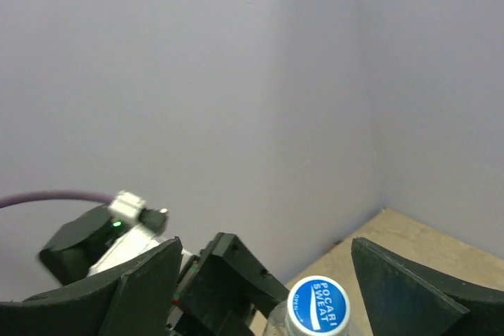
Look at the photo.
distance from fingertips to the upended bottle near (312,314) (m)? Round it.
Roughly 0.04 metres.
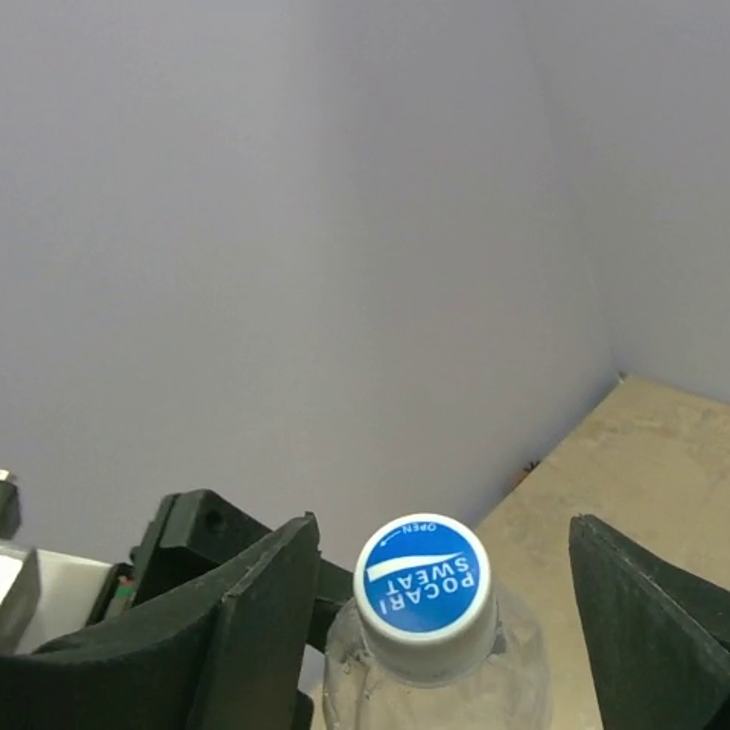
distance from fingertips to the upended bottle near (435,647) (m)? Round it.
Roughly 0.03 metres.
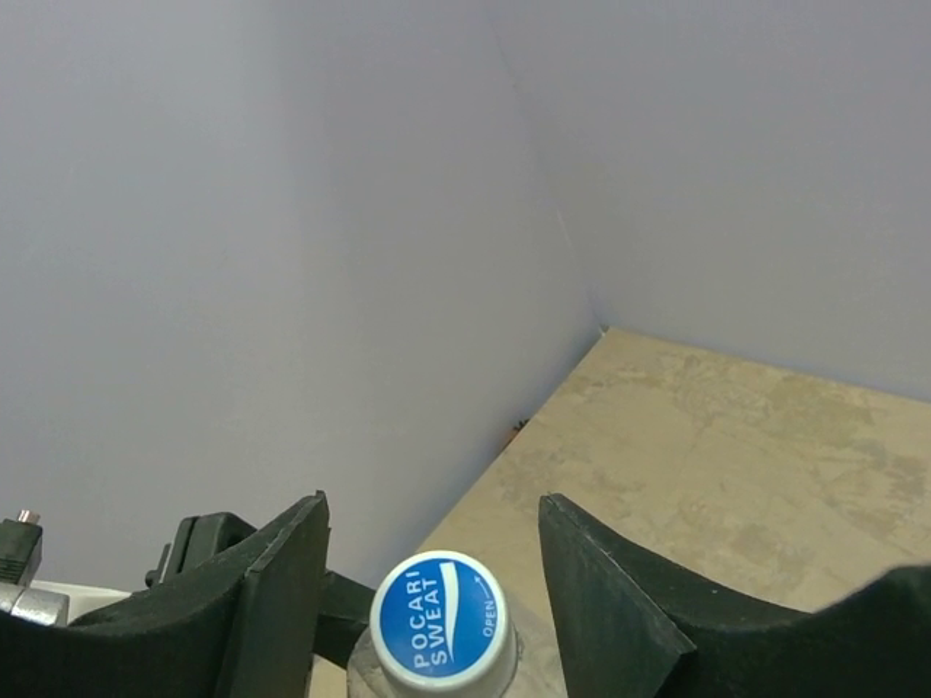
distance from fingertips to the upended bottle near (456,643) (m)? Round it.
Roughly 0.03 metres.
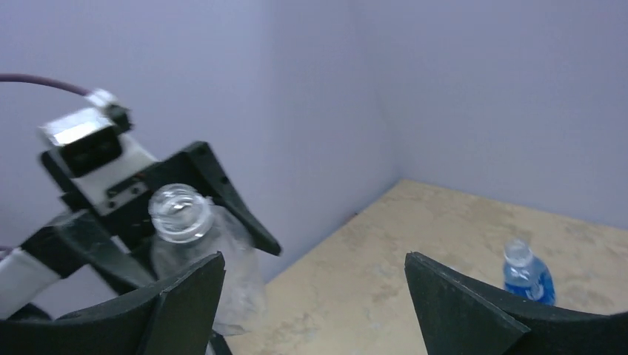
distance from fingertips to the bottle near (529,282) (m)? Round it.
Roughly 0.38 metres.
